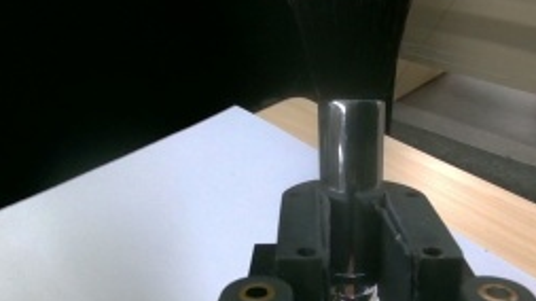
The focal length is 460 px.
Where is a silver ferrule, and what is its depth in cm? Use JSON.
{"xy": [350, 117], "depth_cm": 8.2}
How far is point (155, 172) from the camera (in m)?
0.52
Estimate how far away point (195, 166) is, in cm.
52.1
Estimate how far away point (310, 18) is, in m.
0.08
